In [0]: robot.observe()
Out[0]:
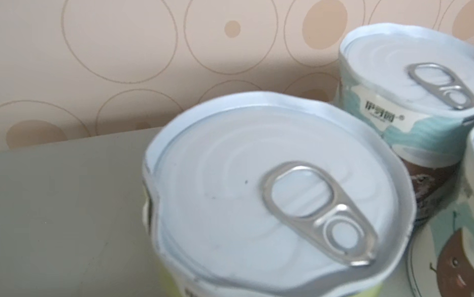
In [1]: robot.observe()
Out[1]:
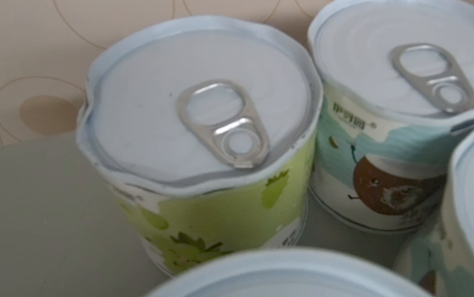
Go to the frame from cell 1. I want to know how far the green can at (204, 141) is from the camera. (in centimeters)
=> approximately 9.6 centimetres
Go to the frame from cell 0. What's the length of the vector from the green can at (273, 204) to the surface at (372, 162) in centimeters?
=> approximately 3.3 centimetres
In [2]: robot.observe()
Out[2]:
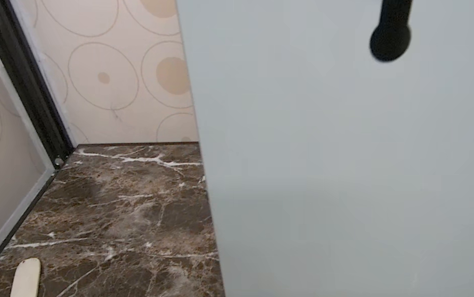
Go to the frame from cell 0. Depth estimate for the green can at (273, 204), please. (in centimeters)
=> approximately 8.7 centimetres
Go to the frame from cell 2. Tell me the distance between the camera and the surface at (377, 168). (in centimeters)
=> approximately 14.7 centimetres
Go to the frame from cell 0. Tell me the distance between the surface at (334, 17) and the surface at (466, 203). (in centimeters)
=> approximately 34.4 centimetres
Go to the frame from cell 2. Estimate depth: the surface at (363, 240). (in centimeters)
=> approximately 17.3 centimetres
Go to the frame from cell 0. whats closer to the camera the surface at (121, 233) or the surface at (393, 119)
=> the surface at (393, 119)
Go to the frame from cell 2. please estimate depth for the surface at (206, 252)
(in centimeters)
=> approximately 40.6 centimetres
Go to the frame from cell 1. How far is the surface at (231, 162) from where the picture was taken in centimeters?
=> approximately 9.1 centimetres
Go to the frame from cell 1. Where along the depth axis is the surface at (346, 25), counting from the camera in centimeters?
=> approximately 12.5 centimetres
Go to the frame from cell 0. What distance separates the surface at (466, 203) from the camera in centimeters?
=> approximately 10.0 centimetres
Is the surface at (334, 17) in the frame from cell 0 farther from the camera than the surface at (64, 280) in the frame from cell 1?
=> yes
